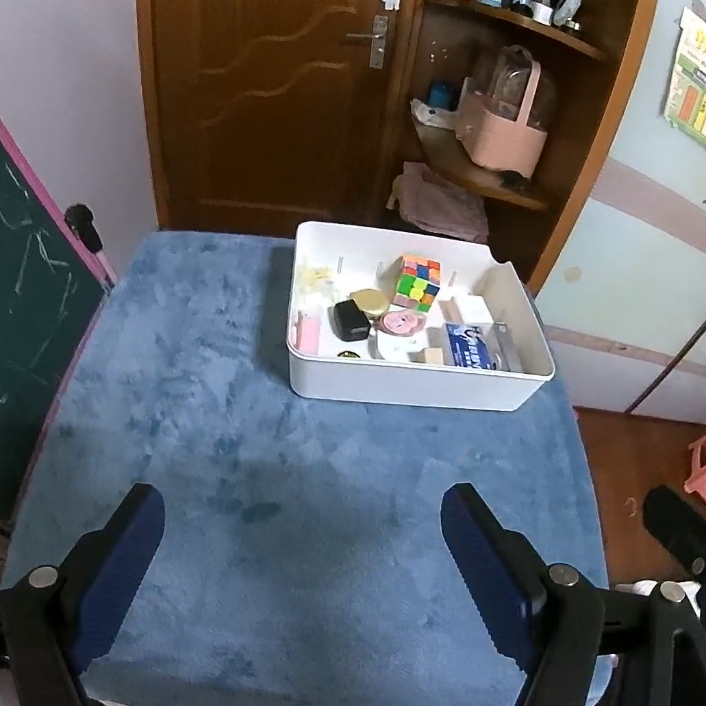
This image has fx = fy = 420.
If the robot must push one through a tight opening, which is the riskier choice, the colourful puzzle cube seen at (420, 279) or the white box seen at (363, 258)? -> the white box
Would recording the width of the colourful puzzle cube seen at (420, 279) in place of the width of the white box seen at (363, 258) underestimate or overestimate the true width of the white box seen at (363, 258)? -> underestimate
